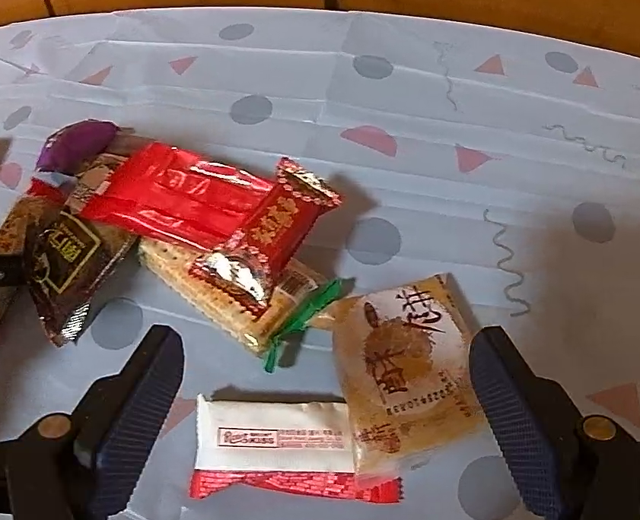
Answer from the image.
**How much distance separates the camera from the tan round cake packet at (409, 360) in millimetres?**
196 mm

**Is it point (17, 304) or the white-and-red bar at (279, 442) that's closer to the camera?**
The white-and-red bar at (279, 442)

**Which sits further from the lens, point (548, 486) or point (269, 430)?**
Point (269, 430)

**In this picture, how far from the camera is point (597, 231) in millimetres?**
248 mm

